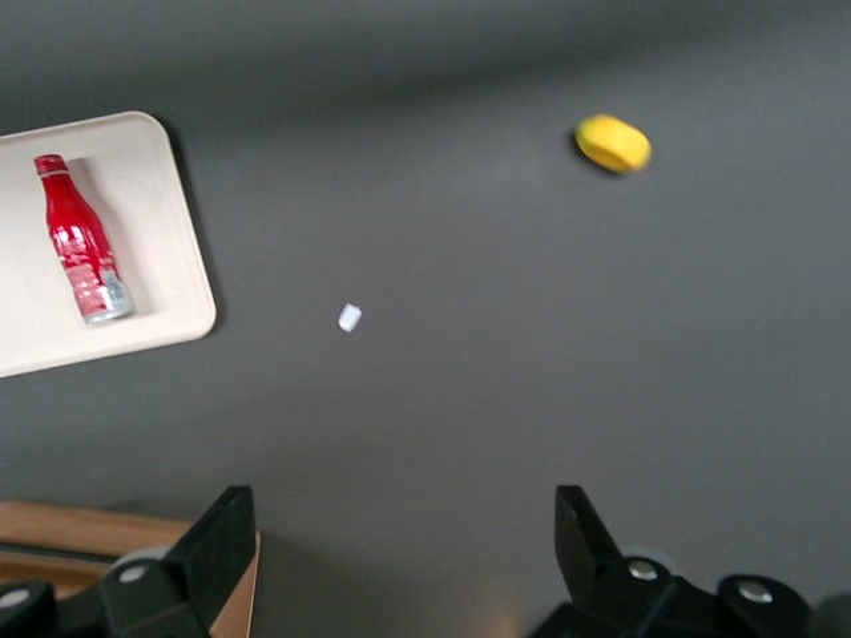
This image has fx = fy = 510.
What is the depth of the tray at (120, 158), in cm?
59.3
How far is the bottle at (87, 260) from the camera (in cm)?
56.0
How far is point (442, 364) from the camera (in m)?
0.654
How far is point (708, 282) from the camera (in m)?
0.655
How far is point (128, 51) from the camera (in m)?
0.571
